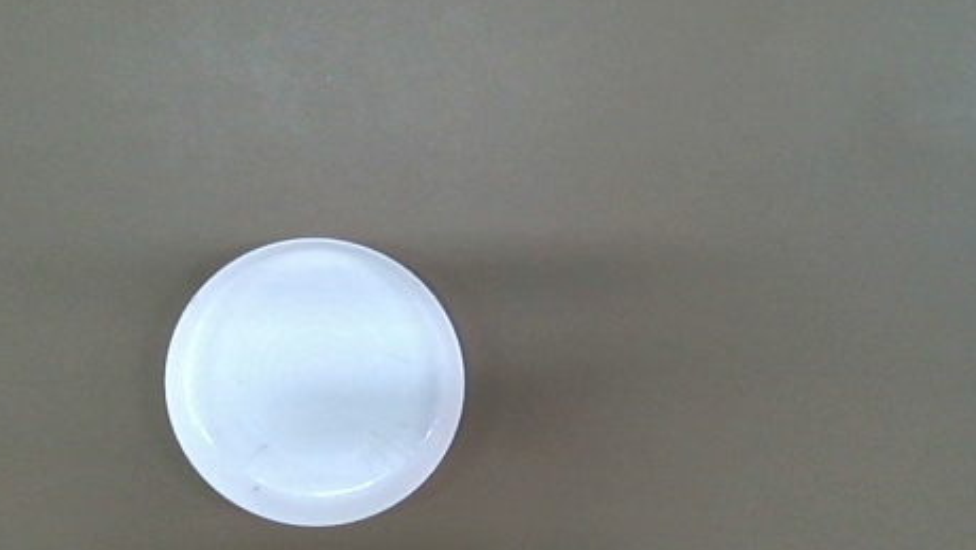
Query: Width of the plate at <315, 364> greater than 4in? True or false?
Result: True
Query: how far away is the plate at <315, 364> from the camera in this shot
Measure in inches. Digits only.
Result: 20.4
